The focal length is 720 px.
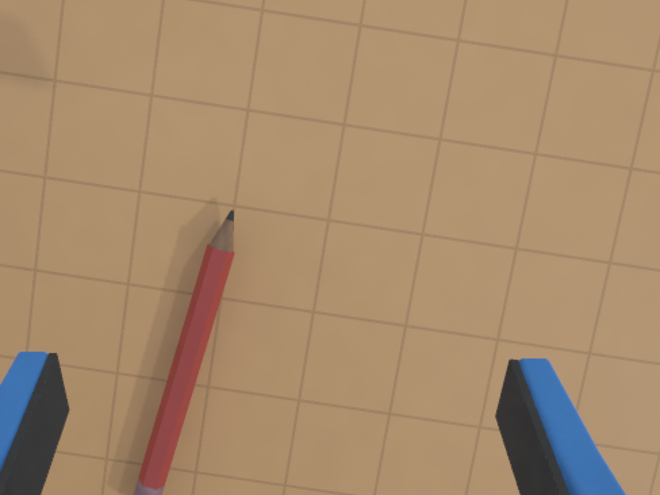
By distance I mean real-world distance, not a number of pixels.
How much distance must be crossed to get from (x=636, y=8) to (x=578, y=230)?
0.250ft

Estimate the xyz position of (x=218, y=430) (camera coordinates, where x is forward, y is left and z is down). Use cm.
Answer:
(26.2, 4.1, 6.7)

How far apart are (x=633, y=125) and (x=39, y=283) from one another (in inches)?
8.42

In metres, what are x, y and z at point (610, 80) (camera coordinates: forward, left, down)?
(0.252, -0.095, -0.057)

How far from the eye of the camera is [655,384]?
27.0 centimetres

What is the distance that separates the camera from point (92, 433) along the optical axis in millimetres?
259

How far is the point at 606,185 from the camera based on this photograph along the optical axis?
0.258m

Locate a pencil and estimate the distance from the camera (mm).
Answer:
(184, 369), 248 mm

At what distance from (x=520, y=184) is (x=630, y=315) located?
0.062 meters

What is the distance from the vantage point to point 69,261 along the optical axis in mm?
248

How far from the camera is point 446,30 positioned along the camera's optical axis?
24.5cm

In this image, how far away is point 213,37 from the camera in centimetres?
24.0

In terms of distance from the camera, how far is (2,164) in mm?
242

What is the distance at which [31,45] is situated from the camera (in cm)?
23.6
